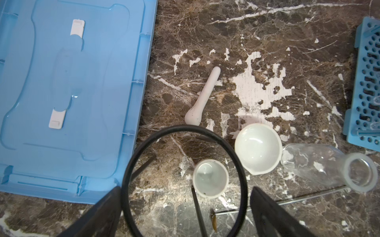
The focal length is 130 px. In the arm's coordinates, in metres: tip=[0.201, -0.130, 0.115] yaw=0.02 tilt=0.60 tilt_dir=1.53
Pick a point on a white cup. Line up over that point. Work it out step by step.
White cup: at (211, 178)
Going straight down, the gripper lands at: (181, 164)
Gap right in the picture ≈ 0.038 m
Gap up in the picture ≈ -0.012 m
Picture right, in the arm's axes = (cos(yaw), sin(yaw)) = (cos(0.02), sin(0.02)) = (1.000, 0.020)
Picture up, in the arm's axes = (-sin(yaw), cos(yaw)) = (-0.020, 1.000)
Move = gap right · picture right + gap up · picture up = 0.038 · (1.000, 0.020) + (-0.012) · (-0.020, 1.000) = (0.038, -0.011) m
New position = tip + move = (0.201, -0.130) + (0.038, -0.011) = (0.239, -0.141) m
Length of the move = √(0.038² + (-0.011)²) = 0.040 m
Lined up already (within 0.02 m)? 0.040 ≥ 0.02, so no
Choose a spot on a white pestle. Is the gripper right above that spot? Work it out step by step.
White pestle: at (203, 96)
Going straight down, the gripper lands at: (181, 164)
Gap right in the picture ≈ 0.034 m
Gap up in the picture ≈ 0.093 m
Picture right, in the arm's axes = (cos(yaw), sin(yaw)) = (cos(0.02), sin(0.02)) = (1.000, 0.020)
Picture up, in the arm's axes = (-sin(yaw), cos(yaw)) = (-0.020, 1.000)
Move = gap right · picture right + gap up · picture up = 0.034 · (1.000, 0.020) + 0.093 · (-0.020, 1.000) = (0.032, 0.094) m
New position = tip + move = (0.201, -0.130) + (0.032, 0.094) = (0.233, -0.036) m
Length of the move = √(0.032² + 0.094²) = 0.099 m
Lined up (within 0.02 m)? 0.099 ≥ 0.02, so no
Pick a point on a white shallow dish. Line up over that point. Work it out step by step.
White shallow dish: at (258, 148)
Going straight down, the gripper lands at: (181, 164)
Gap right in the picture ≈ 0.110 m
Gap up in the picture ≈ 0.022 m
Picture right, in the arm's axes = (cos(yaw), sin(yaw)) = (cos(0.02), sin(0.02)) = (1.000, 0.020)
Picture up, in the arm's axes = (-sin(yaw), cos(yaw)) = (-0.020, 1.000)
Move = gap right · picture right + gap up · picture up = 0.110 · (1.000, 0.020) + 0.022 · (-0.020, 1.000) = (0.110, 0.024) m
New position = tip + move = (0.201, -0.130) + (0.110, 0.024) = (0.311, -0.106) m
Length of the move = √(0.110² + 0.024²) = 0.113 m
Lined up already (within 0.02 m)? 0.113 ≥ 0.02, so no
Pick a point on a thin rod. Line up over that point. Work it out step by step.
Thin rod: at (308, 197)
Going straight down, the gripper lands at: (181, 164)
Gap right in the picture ≈ 0.192 m
Gap up in the picture ≈ -0.048 m
Picture right, in the arm's axes = (cos(yaw), sin(yaw)) = (cos(0.02), sin(0.02)) = (1.000, 0.020)
Picture up, in the arm's axes = (-sin(yaw), cos(yaw)) = (-0.020, 1.000)
Move = gap right · picture right + gap up · picture up = 0.192 · (1.000, 0.020) + (-0.048) · (-0.020, 1.000) = (0.193, -0.044) m
New position = tip + move = (0.201, -0.130) + (0.193, -0.044) = (0.394, -0.174) m
Length of the move = √(0.193² + (-0.044)²) = 0.198 m
Lined up already (within 0.02 m)? 0.198 ≥ 0.02, so no
